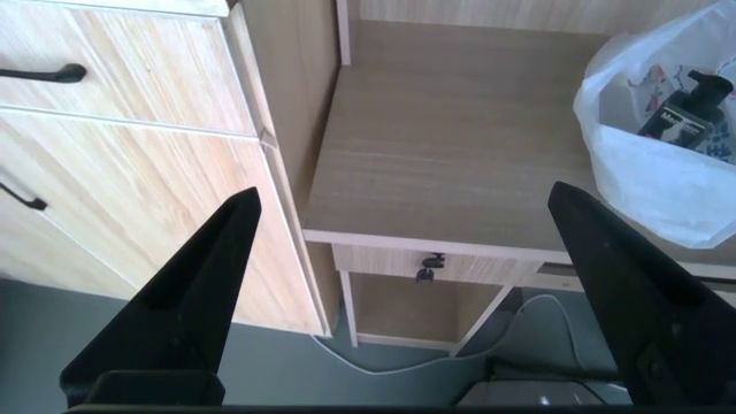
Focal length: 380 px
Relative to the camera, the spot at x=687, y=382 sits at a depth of 75 millimetres.
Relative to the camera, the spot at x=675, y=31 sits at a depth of 492 millimetres.
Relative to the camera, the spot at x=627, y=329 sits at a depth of 92 millimetres.
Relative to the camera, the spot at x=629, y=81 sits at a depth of 600 millimetres.
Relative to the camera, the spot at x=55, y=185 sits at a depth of 561 millimetres.
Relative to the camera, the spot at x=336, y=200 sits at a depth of 493 millimetres.
